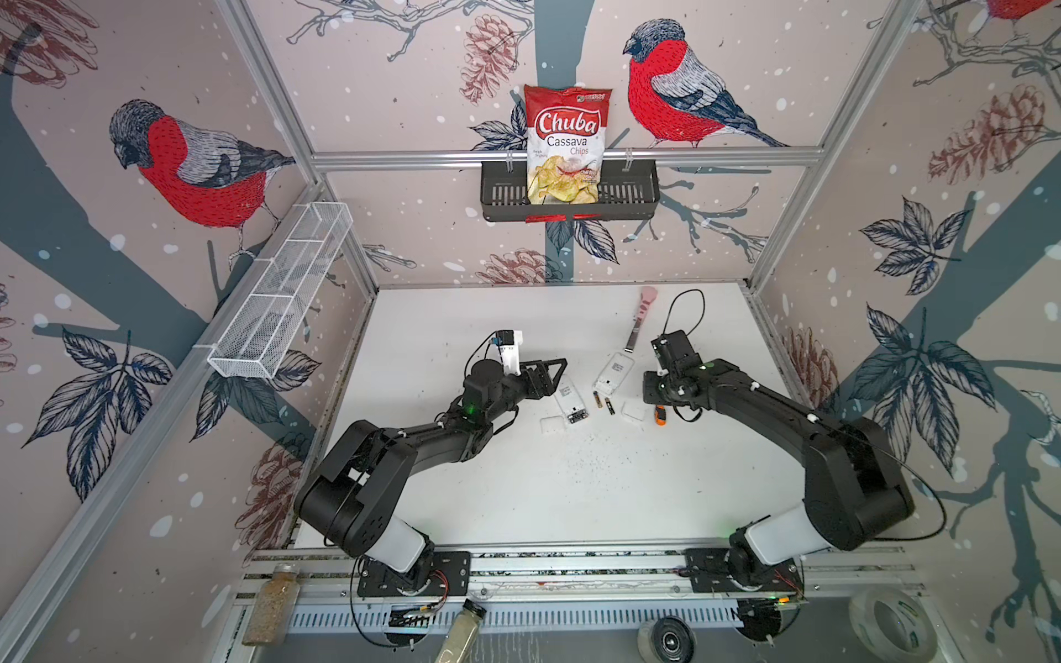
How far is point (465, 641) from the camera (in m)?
0.65
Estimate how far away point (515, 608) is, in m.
0.71
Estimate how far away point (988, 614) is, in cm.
62.8
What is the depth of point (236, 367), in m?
0.69
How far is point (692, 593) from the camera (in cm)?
72.5
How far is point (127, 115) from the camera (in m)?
0.56
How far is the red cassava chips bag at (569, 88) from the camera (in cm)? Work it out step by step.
Actual span: about 19.1 cm
Edges: (524, 85), (614, 92)
Apparent span = sqrt((614 - 524)^2 + (92 - 85)^2) = 90 px
Focal length: about 400 px
Distance = focal length * actual span / apparent span = 400 * 19.1 / 90 = 84.9 cm
